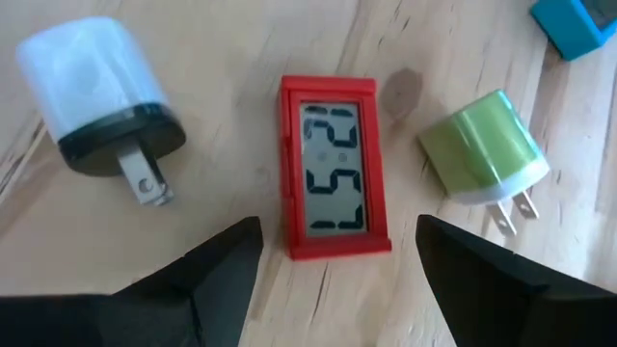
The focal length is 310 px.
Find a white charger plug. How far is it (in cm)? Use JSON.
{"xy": [97, 96], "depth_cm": 7.4}
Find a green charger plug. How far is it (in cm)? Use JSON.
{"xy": [482, 145], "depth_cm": 10.0}
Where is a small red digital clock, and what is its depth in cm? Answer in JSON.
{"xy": [333, 168], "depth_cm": 10.3}
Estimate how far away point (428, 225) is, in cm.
9.7
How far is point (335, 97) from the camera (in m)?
0.106
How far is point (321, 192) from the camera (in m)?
0.101
